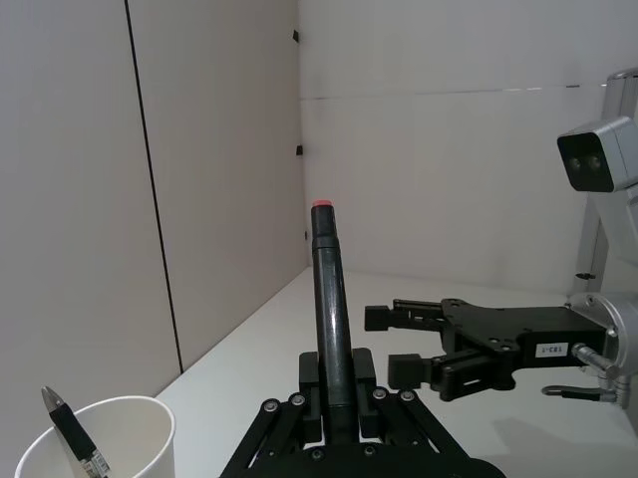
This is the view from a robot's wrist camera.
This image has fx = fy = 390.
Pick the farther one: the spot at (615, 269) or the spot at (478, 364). spot at (615, 269)
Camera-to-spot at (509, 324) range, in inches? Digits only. 10.3
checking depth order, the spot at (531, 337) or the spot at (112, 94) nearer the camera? spot at (531, 337)
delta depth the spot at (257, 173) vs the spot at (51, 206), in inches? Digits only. 11.9
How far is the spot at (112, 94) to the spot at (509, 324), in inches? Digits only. 15.8
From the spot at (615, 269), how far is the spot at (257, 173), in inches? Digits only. 23.7
